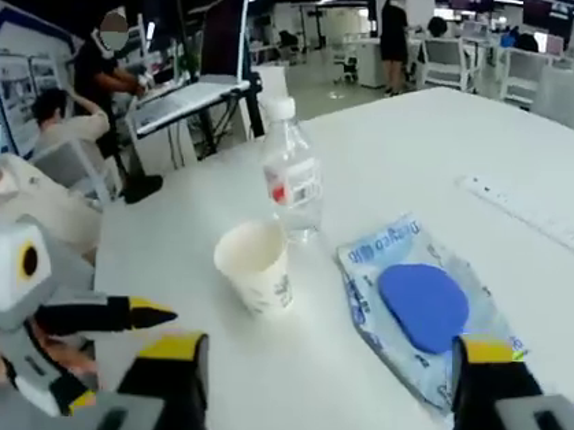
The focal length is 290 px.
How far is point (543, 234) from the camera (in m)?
0.316
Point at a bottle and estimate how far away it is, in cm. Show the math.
Location: (292, 167)
Edge pixels: (265, 174), (320, 163)
Apparent size = √((320 − 265)² + (174 − 163)²) = 56 px
Real size ≈ 6.2 cm
Distance = focal length × real size / apparent size = 290 × 6.2 / 56 = 32.1 cm
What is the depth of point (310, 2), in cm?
452.4
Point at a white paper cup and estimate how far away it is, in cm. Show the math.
Location: (252, 249)
Edge pixels: (247, 222), (257, 315)
Apparent size = √((257 − 247)² + (315 − 222)²) = 94 px
Real size ≈ 9.1 cm
Distance = focal length × real size / apparent size = 290 × 9.1 / 94 = 28.1 cm
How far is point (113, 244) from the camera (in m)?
0.402
